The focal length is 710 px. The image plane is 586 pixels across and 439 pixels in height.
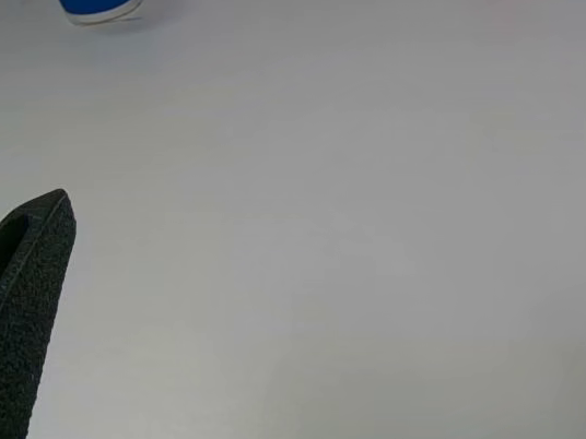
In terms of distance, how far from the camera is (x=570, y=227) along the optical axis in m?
0.296

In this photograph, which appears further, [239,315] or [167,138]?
[167,138]

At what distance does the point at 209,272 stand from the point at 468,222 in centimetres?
11.5

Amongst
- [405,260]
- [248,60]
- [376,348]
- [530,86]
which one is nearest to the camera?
[376,348]

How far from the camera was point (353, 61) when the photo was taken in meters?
0.432

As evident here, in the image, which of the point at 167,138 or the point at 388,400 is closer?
the point at 388,400

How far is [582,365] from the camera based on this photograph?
0.802 ft

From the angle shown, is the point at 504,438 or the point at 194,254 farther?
the point at 194,254

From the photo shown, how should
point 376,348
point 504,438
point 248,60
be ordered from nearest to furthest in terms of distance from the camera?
point 504,438
point 376,348
point 248,60

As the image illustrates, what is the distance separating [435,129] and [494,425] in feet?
0.575

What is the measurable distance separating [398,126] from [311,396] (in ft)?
0.561

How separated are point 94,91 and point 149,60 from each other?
0.147 feet

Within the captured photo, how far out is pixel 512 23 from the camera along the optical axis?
17.29 inches

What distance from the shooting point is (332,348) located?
0.876 feet

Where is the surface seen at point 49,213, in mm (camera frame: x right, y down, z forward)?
(-38, -1, 111)

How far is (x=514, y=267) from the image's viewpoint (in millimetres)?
284

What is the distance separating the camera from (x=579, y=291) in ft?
0.884

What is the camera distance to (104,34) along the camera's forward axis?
1.710 feet

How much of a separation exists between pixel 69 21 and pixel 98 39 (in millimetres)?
54

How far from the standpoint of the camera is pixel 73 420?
0.851 feet

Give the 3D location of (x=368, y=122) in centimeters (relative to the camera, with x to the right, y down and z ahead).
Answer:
(4.1, -5.1, 37.7)

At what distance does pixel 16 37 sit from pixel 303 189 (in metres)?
0.316

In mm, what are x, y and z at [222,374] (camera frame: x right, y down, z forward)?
(-27, 58, 266)
